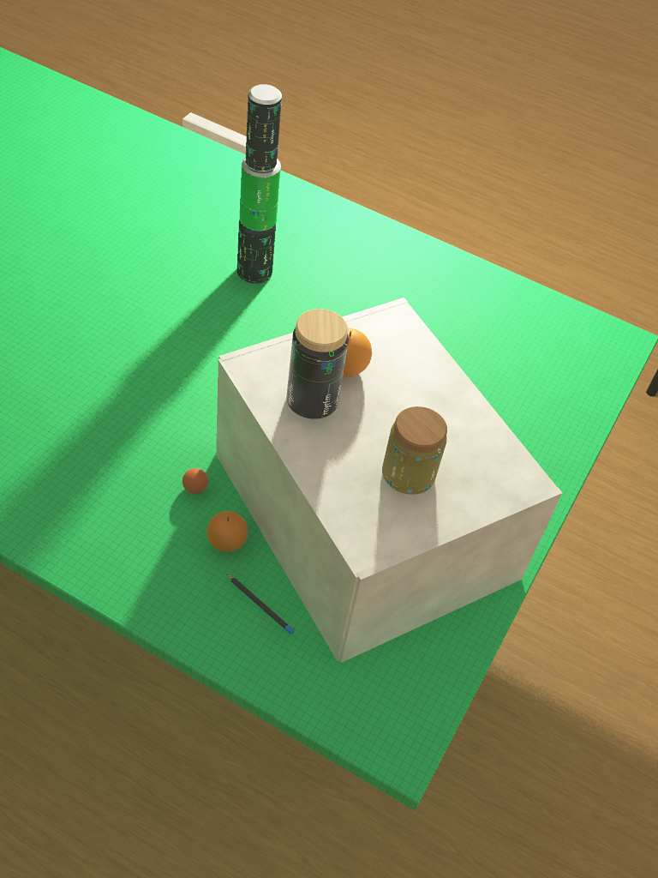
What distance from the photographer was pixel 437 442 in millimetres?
1254

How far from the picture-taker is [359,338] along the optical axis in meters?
1.411

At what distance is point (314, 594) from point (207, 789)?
0.845 metres

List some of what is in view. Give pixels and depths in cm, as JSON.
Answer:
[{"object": "jar", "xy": [415, 450], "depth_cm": 125.6}]

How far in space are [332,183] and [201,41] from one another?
0.940 metres

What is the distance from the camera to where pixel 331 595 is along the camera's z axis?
1.343 meters

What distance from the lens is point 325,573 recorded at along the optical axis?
1.335m

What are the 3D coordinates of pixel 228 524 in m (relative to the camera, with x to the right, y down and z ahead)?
(-0.146, 0.123, 1.468)

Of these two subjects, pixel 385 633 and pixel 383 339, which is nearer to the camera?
pixel 385 633

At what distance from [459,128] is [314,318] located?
100.61 inches

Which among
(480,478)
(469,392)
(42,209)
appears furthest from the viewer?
(42,209)

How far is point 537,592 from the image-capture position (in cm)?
243.0

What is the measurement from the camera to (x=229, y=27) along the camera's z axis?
390.1 centimetres

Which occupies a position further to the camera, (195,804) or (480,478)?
(195,804)

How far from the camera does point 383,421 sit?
140.3 centimetres

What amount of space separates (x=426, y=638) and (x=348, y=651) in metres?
0.126

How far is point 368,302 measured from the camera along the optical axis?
187.4 cm

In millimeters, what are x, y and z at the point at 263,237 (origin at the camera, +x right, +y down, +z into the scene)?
(-115, -354, 1789)
